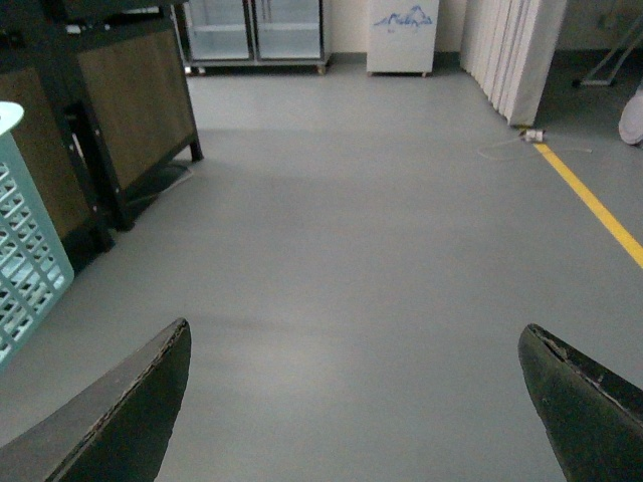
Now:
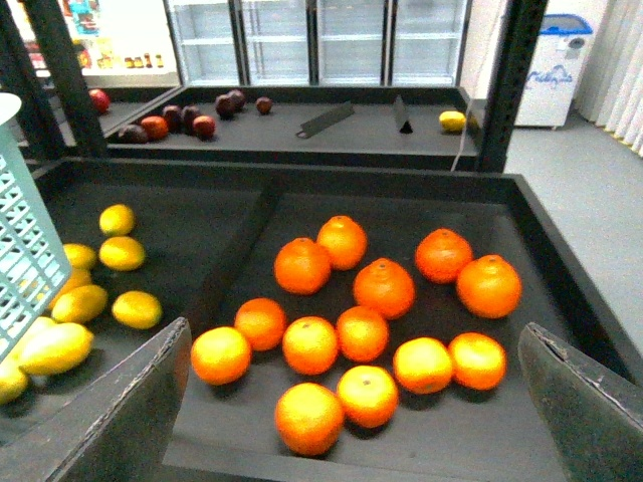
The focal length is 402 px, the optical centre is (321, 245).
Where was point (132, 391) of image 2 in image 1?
on the gripper
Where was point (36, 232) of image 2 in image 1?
[39, 237]
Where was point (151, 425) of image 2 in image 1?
on the gripper
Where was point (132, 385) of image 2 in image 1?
on the gripper
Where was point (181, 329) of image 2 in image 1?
on the gripper
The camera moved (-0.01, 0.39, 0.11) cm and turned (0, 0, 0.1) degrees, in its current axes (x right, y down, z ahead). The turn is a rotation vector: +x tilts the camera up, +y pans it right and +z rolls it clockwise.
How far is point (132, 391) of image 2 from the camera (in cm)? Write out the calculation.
Same point in image 1: it moves with the camera, so can't triangulate
Depth by eye ≈ 7.4 cm
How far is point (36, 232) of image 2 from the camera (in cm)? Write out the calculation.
Same point in image 1: (39, 237)
Lens distortion: small
Corrected for the turn = (39, 237) rotated by (0, 0, -0.1) degrees = (39, 237)
Parallax in y = 237 - 232 = 5 px, too small to triangulate
Depth by eye ≈ 42.7 cm
